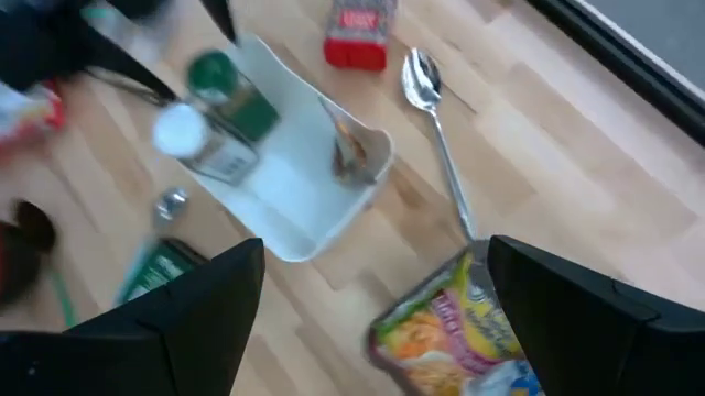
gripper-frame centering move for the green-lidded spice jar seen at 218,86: Left: 4.8 inches; up: 1.4 inches
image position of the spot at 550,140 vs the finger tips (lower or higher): Higher
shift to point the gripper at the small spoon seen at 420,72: Right: 2.4 inches; up: 1.8 inches
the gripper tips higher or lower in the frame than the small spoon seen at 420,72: Lower
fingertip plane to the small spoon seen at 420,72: 11.7 inches
